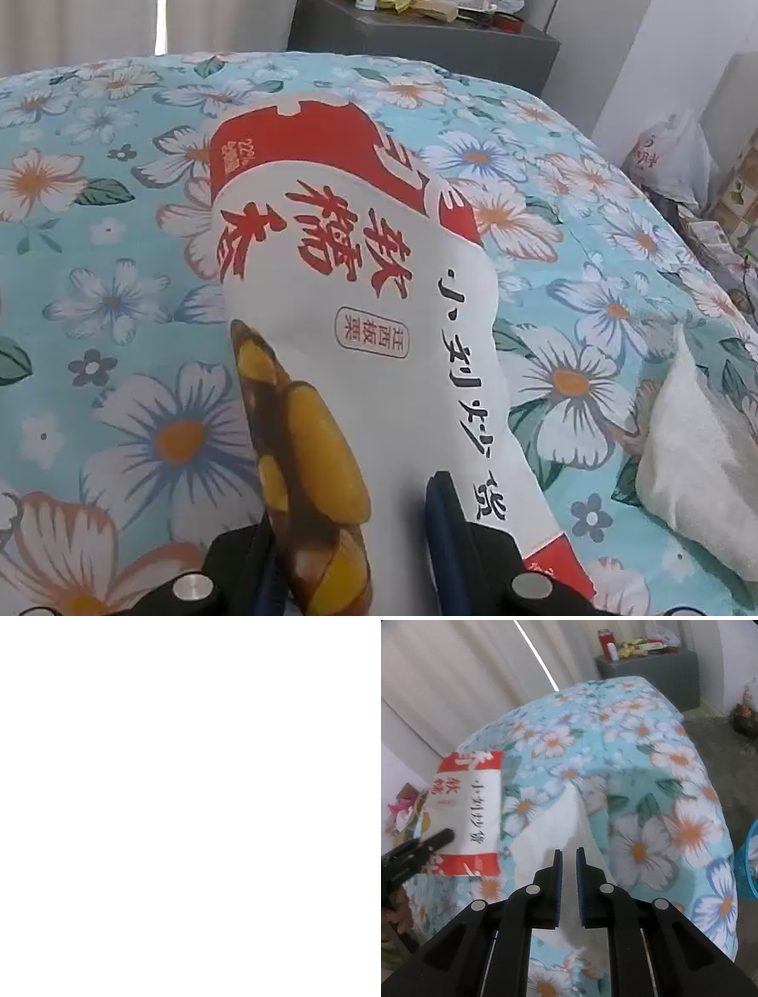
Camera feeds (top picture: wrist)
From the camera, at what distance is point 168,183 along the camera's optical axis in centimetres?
24.3

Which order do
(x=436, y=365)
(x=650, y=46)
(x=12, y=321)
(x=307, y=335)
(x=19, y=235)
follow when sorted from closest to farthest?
(x=307, y=335) < (x=436, y=365) < (x=12, y=321) < (x=19, y=235) < (x=650, y=46)

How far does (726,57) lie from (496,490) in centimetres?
173.6

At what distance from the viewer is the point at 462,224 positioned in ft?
0.573

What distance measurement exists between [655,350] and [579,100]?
4.033 feet

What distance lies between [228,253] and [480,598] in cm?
8.2

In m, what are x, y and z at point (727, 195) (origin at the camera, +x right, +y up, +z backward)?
(1.015, 0.358, -1.276)

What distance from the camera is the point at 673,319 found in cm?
27.4

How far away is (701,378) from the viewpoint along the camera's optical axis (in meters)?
0.241

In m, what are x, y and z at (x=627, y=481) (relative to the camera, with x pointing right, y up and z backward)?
(0.097, -0.064, -0.178)

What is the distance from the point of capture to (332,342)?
4.31 inches

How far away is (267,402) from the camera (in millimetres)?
89

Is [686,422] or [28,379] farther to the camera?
[686,422]

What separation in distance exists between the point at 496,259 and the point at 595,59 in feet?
3.956

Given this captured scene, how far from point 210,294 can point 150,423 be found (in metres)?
0.062

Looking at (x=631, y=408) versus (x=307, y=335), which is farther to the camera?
(x=631, y=408)

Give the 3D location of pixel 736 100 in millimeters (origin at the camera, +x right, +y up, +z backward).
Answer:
(1136, 702, -1306)

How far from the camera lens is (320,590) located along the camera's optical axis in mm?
78

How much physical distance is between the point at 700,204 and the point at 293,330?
5.346 feet

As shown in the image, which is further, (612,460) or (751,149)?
(751,149)

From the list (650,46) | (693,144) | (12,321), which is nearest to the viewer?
(12,321)

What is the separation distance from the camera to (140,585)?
118mm

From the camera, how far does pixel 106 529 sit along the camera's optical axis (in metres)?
0.126
